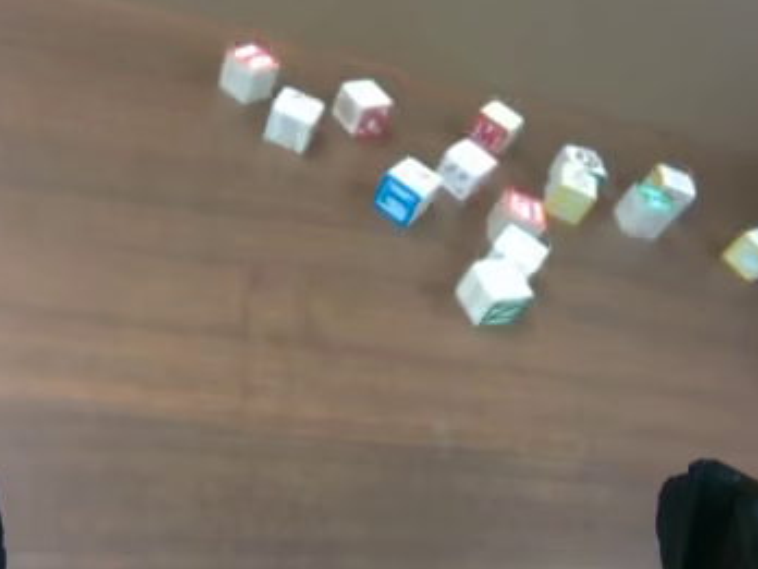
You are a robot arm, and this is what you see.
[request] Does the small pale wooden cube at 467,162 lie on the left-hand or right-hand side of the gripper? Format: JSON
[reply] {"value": "right"}
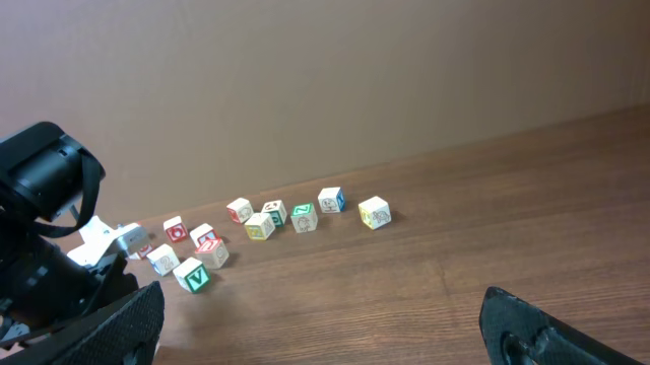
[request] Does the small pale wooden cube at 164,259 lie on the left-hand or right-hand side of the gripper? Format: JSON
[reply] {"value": "left"}
